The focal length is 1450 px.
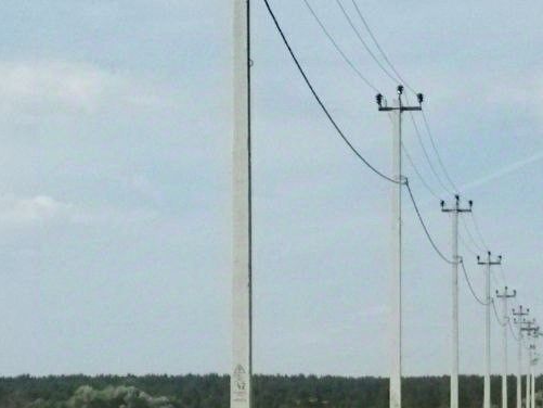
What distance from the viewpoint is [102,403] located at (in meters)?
49.6

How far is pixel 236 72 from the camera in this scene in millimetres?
19995

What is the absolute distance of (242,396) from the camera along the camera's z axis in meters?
19.2

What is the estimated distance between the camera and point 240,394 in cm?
1922

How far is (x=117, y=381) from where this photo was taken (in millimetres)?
80580

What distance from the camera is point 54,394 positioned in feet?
201

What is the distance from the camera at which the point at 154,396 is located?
54.9m
